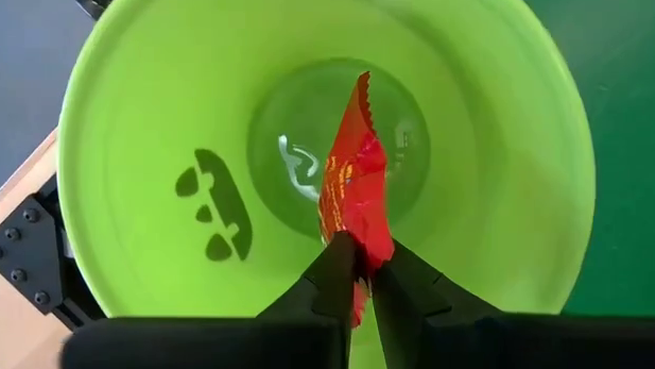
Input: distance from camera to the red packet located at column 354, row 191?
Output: Close to 100 mm.
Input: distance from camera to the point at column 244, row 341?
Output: Close to 35 mm.
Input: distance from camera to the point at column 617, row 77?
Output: Close to 180 mm.
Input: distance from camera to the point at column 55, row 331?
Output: Close to 243 mm.
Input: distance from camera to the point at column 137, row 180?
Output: Close to 129 mm.
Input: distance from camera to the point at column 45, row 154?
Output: Close to 219 mm.
